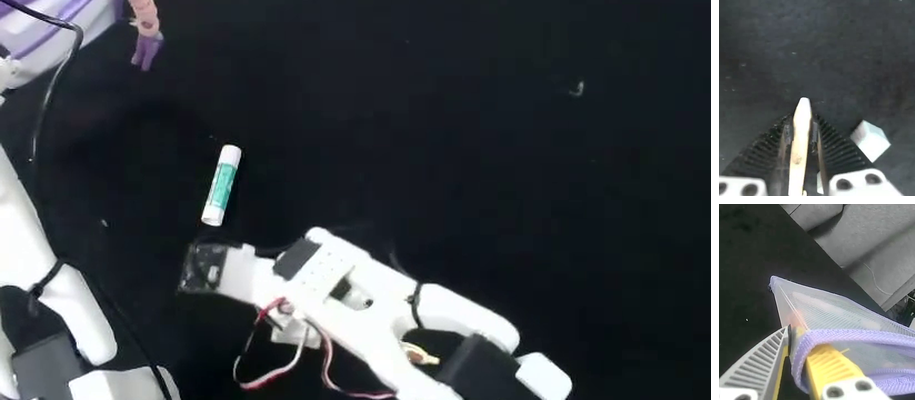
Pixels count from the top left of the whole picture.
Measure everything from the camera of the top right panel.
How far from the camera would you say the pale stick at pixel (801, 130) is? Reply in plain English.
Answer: Approximately 121 millimetres.
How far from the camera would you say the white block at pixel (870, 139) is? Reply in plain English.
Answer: Approximately 113 millimetres.
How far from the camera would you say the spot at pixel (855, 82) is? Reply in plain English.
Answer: Approximately 112 millimetres.
